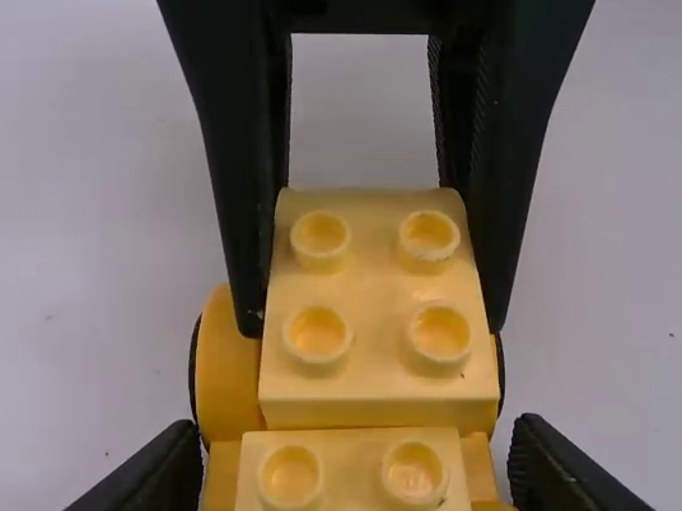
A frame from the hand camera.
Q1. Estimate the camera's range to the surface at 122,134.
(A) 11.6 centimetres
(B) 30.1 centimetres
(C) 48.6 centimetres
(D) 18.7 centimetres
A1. (D) 18.7 centimetres

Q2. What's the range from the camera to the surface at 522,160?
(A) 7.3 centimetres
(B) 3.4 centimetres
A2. (A) 7.3 centimetres

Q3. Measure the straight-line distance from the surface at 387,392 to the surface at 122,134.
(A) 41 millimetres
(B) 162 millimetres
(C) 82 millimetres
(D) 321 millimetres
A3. (B) 162 millimetres

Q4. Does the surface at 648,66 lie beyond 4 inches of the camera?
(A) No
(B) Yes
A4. (B) Yes

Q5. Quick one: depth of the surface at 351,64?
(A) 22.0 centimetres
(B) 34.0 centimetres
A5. (A) 22.0 centimetres

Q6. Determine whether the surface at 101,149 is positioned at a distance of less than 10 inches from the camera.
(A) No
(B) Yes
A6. (B) Yes

